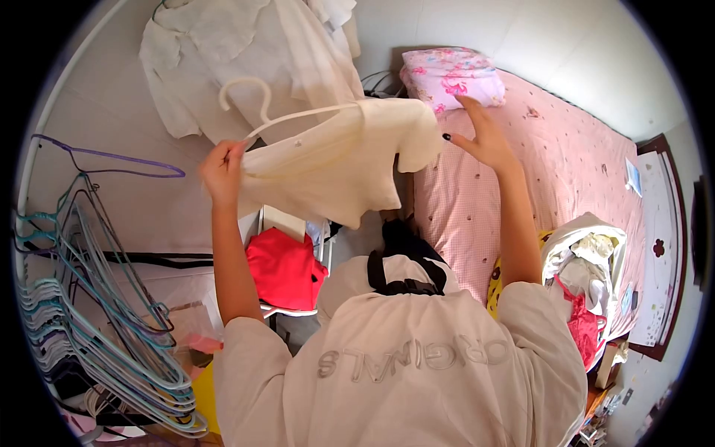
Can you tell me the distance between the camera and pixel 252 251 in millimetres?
916

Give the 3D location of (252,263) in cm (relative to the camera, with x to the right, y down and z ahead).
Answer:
(-45.6, 13.0, 88.9)

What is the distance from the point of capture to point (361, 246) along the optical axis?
1.342 metres

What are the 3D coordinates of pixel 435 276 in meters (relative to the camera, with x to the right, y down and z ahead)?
(0.144, 0.082, 0.411)

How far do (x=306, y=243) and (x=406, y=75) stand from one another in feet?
2.826

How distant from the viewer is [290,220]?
1018mm

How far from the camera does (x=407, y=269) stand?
0.421m

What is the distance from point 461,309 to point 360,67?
1.341 meters

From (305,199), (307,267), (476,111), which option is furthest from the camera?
(307,267)

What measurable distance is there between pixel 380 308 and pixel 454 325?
95 millimetres

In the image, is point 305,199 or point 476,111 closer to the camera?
point 476,111

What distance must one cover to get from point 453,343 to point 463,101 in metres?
0.338

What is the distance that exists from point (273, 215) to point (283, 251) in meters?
0.252

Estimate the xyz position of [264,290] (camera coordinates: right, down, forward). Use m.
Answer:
(-0.392, 0.234, 0.867)

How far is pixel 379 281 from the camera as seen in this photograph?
40.2cm

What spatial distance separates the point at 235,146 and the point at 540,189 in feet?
3.406

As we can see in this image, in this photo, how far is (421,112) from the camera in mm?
282

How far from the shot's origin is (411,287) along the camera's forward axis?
37.0 centimetres

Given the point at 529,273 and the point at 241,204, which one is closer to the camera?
the point at 529,273

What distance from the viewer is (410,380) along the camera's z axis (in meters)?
0.153

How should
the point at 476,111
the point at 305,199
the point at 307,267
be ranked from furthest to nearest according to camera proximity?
the point at 307,267, the point at 305,199, the point at 476,111

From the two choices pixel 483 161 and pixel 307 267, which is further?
pixel 307 267

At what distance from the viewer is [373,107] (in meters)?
0.256
